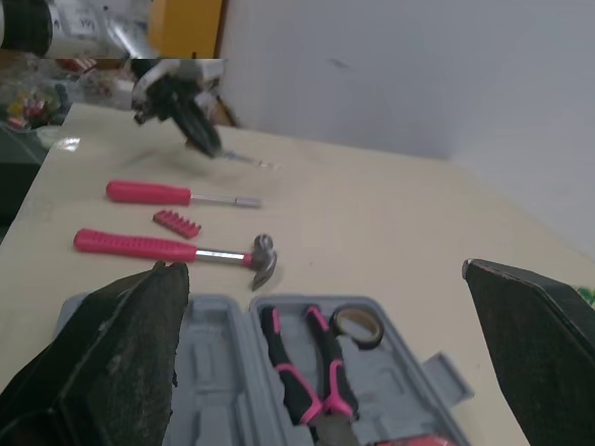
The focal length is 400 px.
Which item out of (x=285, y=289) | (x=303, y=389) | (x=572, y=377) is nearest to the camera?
(x=572, y=377)

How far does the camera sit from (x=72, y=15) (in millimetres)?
425

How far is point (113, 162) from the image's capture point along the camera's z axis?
1.599 ft

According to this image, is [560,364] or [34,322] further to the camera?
[34,322]

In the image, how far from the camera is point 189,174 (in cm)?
51.1

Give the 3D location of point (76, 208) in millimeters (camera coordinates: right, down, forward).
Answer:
(-216, -13, 392)

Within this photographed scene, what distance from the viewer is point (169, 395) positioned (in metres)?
0.08

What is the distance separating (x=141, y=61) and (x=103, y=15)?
0.203ft

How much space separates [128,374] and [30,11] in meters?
0.47

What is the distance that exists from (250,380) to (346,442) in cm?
6.9

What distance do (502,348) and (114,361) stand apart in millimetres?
75

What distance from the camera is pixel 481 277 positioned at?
9.3cm

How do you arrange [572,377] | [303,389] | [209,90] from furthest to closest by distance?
[209,90] → [303,389] → [572,377]

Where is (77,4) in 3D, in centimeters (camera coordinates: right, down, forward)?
(-23.4, -23.3, 43.1)

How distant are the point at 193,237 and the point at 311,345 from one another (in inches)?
6.81

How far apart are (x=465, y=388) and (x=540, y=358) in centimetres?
24.4

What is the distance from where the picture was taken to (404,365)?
11.74 inches

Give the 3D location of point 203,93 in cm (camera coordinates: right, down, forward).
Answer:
(-11.1, -15.2, 47.7)

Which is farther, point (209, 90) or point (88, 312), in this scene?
point (209, 90)

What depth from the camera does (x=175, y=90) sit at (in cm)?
46.1

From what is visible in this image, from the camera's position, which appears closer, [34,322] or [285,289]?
[34,322]

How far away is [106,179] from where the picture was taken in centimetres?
45.1

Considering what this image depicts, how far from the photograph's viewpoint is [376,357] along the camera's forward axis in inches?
11.76
